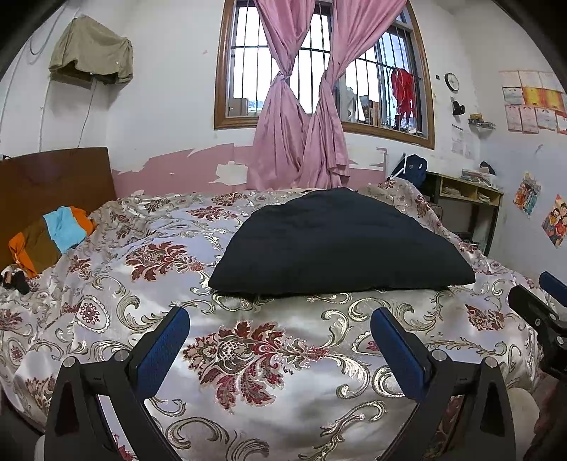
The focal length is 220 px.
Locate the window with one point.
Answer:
[319,64]

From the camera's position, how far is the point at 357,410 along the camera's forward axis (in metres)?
0.177

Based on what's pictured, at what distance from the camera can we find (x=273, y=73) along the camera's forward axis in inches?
47.03

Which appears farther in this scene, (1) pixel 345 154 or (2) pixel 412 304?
(1) pixel 345 154

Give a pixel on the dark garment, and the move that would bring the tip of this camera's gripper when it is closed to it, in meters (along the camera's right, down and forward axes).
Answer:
[337, 245], offset (0.093, -0.038, 0.217)

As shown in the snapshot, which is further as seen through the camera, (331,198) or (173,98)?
(173,98)

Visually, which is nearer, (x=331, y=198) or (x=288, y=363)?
(x=288, y=363)

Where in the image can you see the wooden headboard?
(53, 177)

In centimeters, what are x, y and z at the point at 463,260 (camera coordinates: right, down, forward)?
(38.8, 2.7, 34.2)

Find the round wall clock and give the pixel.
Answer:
[452, 82]

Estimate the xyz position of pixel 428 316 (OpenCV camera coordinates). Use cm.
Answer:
(24.8, 11.4, 28.9)

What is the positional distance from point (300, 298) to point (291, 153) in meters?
1.201

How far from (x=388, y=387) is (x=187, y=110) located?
1698mm

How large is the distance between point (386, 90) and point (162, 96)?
5.661 feet

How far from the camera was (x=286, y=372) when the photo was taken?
0.721 feet

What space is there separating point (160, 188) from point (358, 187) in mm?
1469

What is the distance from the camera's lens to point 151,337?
0.240 ft

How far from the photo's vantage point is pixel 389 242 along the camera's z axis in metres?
0.341

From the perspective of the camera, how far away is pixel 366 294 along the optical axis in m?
0.343

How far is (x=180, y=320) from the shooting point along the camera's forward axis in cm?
9.5

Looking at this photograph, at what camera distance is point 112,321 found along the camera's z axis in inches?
10.23
